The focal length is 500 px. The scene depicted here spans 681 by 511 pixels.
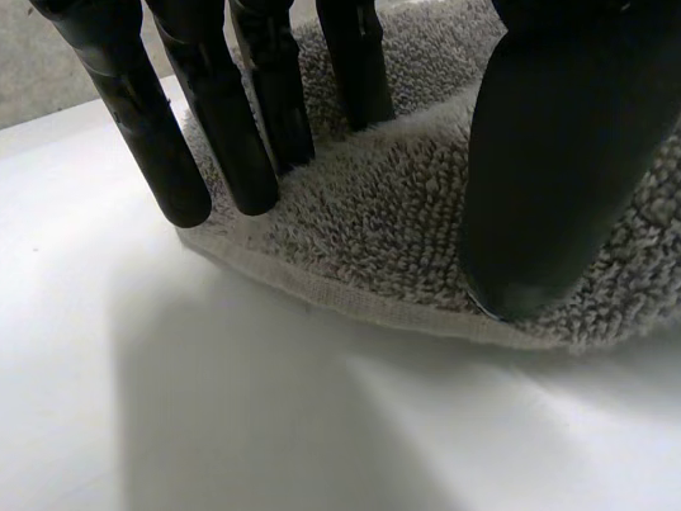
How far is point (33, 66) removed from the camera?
52.8cm

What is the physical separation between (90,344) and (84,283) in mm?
50

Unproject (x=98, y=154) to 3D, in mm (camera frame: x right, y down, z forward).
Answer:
(-201, -84, 413)

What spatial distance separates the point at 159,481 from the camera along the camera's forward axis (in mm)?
194

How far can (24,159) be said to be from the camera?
0.429m

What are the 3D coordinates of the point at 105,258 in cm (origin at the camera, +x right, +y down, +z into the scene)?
(-14.2, 0.1, 30.2)

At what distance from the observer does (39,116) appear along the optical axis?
21.65 inches

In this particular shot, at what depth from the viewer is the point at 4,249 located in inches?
12.72

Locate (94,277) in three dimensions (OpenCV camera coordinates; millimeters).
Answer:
(-143, 12, 290)

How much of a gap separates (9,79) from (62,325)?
1.307ft

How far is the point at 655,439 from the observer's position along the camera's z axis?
7.07 inches

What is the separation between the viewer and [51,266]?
302 mm

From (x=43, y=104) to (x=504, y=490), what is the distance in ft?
1.936

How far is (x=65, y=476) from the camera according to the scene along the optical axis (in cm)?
20.1

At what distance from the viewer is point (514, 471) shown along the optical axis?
17.9 centimetres
